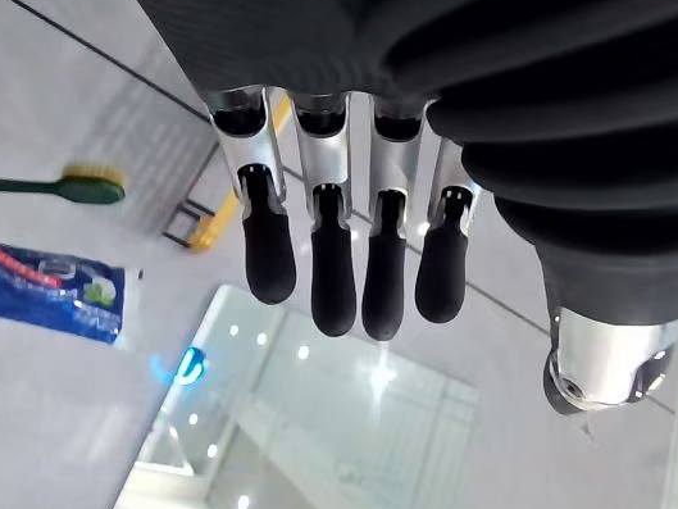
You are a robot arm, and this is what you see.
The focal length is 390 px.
Which has the larger distance to the camera, the spot at pixel [222, 481] or the spot at pixel [499, 328]?
Answer: the spot at pixel [499, 328]
What's the distance to the spot at pixel [332, 144] from the camera position?
Answer: 141 millimetres
Need depth of the spot at pixel [59, 400] from the camera.
Answer: 458 millimetres
ok so the spot at pixel [142, 239] and the spot at pixel [344, 51], which one is further away from the camera in this shot
Answer: the spot at pixel [142, 239]
